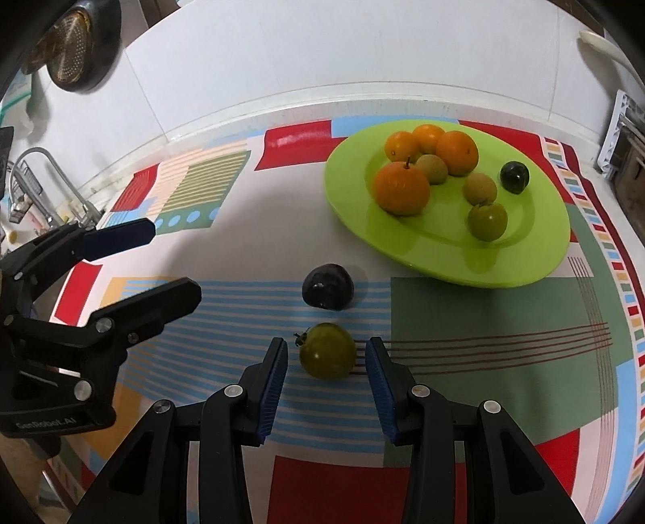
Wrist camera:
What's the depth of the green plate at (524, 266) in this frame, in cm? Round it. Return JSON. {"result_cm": 12}
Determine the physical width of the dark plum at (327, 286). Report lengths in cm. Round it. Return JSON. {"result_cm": 3}
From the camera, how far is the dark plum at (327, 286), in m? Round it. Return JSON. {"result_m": 0.13}
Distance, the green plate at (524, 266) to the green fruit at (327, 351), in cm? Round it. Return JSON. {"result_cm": 13}
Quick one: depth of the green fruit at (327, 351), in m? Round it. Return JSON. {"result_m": 0.11}
